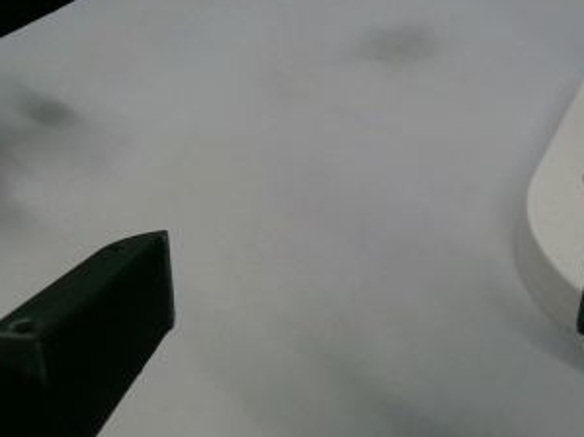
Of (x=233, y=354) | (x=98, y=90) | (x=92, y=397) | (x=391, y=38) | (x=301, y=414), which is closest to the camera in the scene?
(x=92, y=397)

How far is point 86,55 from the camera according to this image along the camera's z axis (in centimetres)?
42.5

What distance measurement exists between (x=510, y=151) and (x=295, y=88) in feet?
0.506

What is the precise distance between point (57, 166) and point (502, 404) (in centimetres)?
31.2

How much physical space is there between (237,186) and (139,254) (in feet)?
0.573

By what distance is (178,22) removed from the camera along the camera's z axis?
1.394 ft

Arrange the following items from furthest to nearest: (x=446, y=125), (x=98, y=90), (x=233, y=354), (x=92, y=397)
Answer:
(x=98, y=90), (x=446, y=125), (x=233, y=354), (x=92, y=397)

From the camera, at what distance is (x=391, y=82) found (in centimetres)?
28.2

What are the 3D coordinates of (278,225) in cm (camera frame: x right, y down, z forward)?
(-0.7, 0.4, 22.9)

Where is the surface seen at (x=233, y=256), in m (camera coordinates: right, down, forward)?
(-0.030, 0.020, 0.224)

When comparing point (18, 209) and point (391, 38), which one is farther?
point (391, 38)

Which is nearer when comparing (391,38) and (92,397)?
(92,397)

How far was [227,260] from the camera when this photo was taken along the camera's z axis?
22.3cm

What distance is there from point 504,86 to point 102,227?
0.260 meters

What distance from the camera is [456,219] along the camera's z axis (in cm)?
20.2

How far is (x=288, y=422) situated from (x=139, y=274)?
111 mm

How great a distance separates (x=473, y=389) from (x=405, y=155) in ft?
0.428

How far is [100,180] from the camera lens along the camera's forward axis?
0.293 m

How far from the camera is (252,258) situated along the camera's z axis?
0.219 metres

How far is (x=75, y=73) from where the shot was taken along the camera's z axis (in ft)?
1.333

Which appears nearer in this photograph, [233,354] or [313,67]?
[233,354]

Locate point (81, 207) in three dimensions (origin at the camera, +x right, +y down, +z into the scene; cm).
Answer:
(-13.2, -0.7, 28.1)

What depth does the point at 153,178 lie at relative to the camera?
280 millimetres
